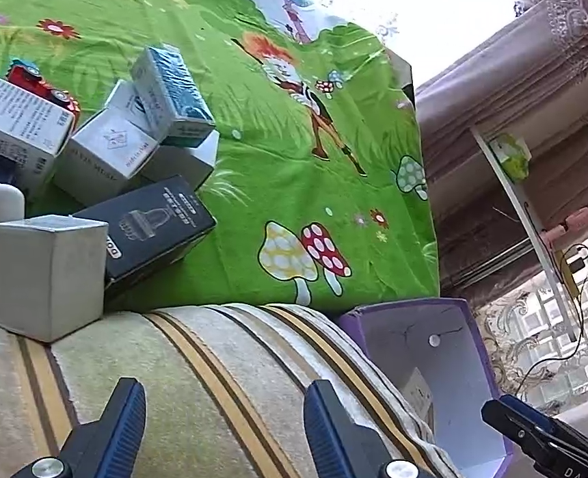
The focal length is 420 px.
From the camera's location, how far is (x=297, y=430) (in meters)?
0.15

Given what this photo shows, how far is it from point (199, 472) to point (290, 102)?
1.530 feet

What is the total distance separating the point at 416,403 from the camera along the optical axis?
47.0 cm

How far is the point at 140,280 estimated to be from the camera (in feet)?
0.72

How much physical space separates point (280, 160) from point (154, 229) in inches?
8.91

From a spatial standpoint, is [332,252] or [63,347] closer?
[63,347]

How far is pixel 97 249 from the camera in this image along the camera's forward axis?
0.16 metres

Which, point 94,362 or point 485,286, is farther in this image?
point 485,286

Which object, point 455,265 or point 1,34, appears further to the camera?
point 455,265

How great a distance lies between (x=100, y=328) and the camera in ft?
0.53

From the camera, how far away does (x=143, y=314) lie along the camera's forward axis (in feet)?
0.65

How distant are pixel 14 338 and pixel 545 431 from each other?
31.6 centimetres

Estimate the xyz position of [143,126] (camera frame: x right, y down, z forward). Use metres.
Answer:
(-0.091, -0.071, 0.244)

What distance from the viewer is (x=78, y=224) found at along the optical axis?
0.15 meters

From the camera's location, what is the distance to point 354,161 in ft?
1.79

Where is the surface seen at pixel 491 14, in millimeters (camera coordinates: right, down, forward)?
(580, -631, 976)

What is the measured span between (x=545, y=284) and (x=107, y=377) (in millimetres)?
1920
